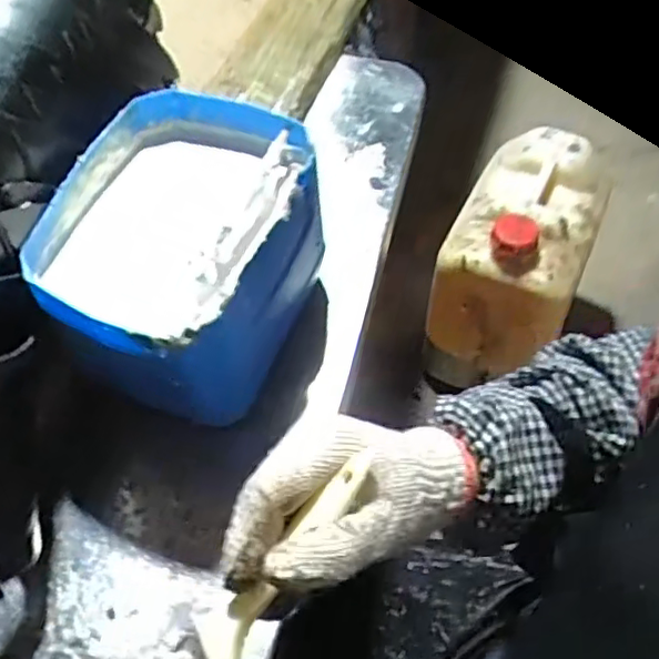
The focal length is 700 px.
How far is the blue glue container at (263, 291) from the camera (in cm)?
47.7
